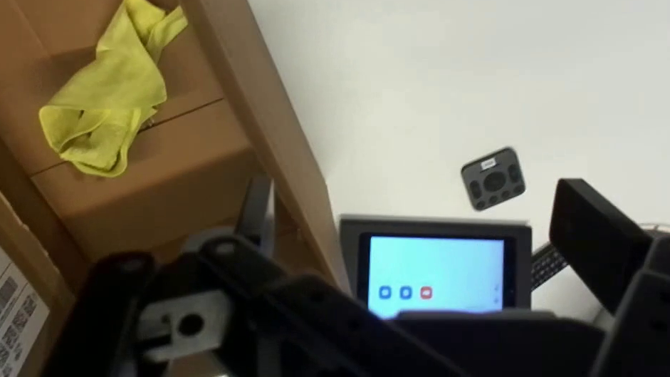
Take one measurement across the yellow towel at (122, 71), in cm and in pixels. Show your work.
Actual size ≈ 19.7 cm
Edges: (69, 162), (159, 8)
Apparent size = √((159 − 69)² + (162 − 8)²) = 178 px
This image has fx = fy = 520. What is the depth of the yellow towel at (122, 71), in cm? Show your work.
Depth = focal length × actual size / apparent size = 520 × 19.7 / 178 = 57.6 cm
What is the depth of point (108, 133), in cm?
57.4
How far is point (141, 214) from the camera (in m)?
0.739
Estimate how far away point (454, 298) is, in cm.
81.0
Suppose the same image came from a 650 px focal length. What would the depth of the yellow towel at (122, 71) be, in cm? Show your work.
Depth = focal length × actual size / apparent size = 650 × 19.7 / 178 = 71.9 cm
